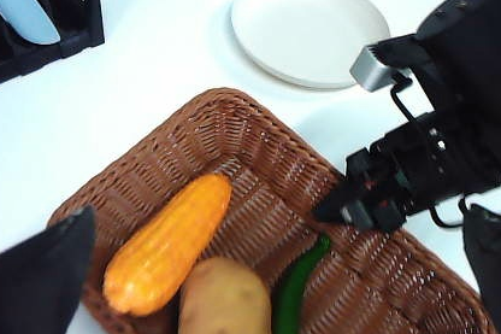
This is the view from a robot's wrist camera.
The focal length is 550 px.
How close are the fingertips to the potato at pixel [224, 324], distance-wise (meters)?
roughly 0.269 m
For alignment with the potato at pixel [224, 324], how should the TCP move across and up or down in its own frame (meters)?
left by 0.038 m; down by 0.193 m
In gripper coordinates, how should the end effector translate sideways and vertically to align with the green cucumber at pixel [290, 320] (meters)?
right by 0.007 m; down by 0.219 m
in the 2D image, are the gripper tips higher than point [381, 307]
yep
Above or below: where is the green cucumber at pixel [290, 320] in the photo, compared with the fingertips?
below
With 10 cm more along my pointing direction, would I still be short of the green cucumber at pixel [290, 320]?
yep
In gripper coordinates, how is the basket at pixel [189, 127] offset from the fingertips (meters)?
left by 0.079 m; down by 0.105 m; forward by 0.325 m
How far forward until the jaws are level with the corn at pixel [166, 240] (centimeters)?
roughly 23.6 cm
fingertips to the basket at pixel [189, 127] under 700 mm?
yep
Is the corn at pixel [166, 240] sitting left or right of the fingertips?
left
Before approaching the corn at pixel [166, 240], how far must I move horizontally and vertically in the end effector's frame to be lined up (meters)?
left by 0.085 m; down by 0.160 m
